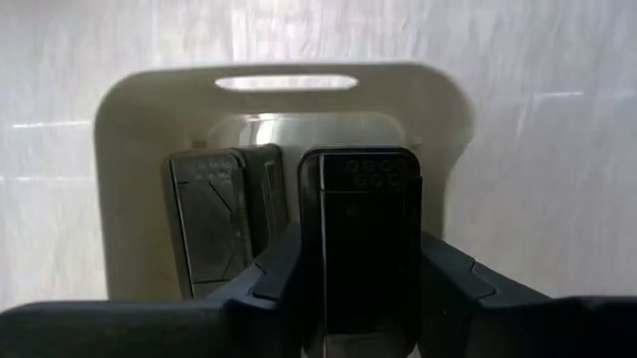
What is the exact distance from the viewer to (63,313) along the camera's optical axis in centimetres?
3.6

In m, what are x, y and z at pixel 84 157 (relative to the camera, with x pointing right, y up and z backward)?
(-0.150, 0.016, -0.201)

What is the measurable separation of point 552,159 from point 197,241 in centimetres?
19.5

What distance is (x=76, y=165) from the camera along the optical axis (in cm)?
20.2

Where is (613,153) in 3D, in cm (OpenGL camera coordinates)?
(16.8, 1.6, -18.3)

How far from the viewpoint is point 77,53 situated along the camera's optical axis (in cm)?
19.5

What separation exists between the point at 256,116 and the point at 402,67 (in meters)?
0.10

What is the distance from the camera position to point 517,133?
0.607 feet

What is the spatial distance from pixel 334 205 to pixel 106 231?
97 mm

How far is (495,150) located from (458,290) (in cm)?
15.0

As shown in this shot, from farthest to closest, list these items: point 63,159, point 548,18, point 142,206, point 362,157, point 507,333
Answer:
1. point 63,159
2. point 548,18
3. point 142,206
4. point 362,157
5. point 507,333

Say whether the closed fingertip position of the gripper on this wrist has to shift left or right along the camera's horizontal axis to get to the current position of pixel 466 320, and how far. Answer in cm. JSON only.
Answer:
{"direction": "right", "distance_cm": 1.7}

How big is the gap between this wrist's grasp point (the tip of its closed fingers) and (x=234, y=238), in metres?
0.04

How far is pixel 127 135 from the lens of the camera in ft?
0.42

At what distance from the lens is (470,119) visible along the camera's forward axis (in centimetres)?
18.6

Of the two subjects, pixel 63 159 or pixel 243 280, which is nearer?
pixel 243 280

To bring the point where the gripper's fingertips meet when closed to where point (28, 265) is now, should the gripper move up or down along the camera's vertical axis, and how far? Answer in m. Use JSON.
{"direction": "down", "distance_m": 0.036}

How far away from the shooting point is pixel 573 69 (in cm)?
18.0

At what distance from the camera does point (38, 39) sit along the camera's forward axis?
0.20 m

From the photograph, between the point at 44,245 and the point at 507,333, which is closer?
the point at 507,333

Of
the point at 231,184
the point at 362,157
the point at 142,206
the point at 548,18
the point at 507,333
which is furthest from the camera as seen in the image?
the point at 548,18

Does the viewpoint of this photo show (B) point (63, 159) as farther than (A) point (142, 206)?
Yes

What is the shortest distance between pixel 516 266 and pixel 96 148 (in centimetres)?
22.2

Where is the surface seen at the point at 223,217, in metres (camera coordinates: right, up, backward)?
(-0.034, -0.012, -0.113)

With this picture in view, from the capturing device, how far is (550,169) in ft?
0.61

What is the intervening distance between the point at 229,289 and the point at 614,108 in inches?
8.96

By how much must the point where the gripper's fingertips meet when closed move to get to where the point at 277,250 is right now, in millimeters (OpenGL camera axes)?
(-21, 2, 27)
